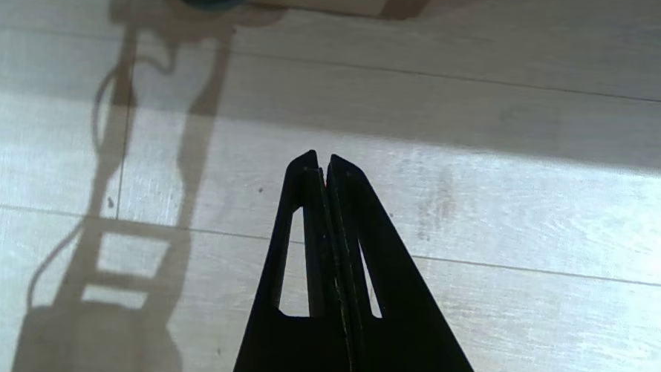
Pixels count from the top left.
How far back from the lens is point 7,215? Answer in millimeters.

496 mm

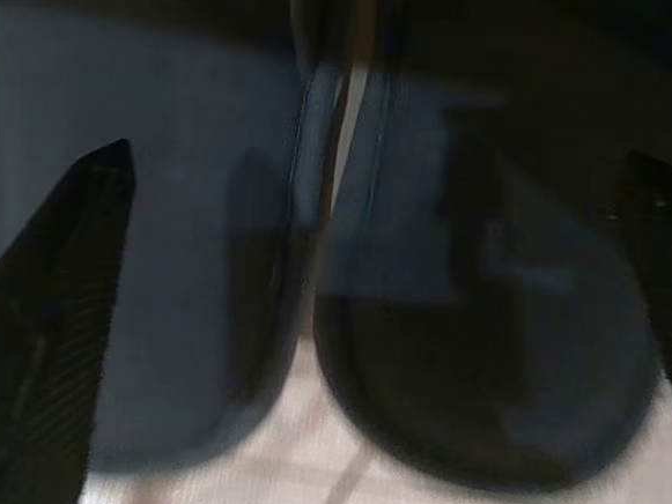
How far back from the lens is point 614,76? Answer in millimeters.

176 mm

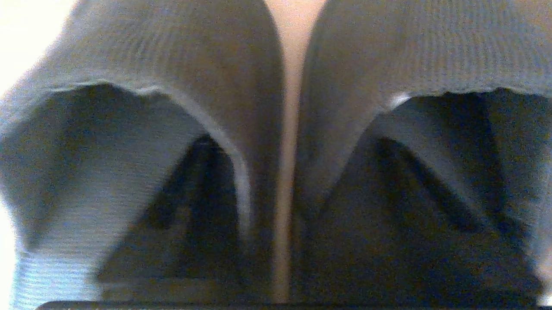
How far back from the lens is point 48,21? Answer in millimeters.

149 mm

